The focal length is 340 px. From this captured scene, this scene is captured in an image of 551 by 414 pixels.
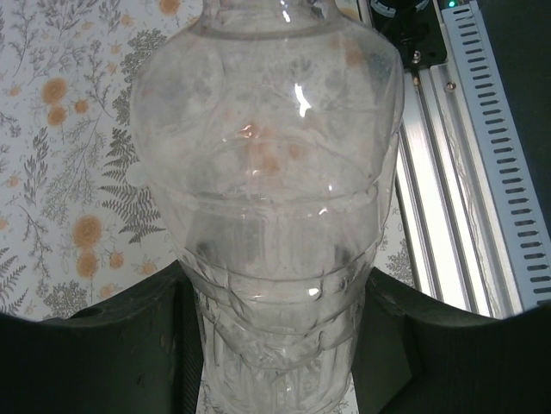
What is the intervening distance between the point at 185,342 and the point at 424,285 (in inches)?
11.77

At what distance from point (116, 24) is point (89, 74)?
0.083 metres

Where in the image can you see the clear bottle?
(267, 198)

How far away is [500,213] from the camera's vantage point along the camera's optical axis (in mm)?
340

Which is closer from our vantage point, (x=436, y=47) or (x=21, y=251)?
(x=436, y=47)

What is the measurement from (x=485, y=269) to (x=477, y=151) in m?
0.124

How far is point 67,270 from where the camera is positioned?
410 millimetres

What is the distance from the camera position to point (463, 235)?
34.2 centimetres

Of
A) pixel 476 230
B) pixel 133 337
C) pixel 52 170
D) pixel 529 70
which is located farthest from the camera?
pixel 52 170

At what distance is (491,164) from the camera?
1.152 ft

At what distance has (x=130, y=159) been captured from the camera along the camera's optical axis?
1.400 feet

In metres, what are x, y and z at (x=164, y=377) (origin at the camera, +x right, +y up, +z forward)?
(-0.027, -0.043, 0.085)

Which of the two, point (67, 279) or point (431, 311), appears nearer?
point (431, 311)

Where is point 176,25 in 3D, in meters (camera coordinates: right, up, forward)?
(-0.130, 0.249, 0.458)

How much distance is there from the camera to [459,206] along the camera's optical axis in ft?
1.143

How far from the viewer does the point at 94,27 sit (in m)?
0.483

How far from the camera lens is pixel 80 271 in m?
0.407

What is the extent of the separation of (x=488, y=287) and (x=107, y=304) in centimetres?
35.6
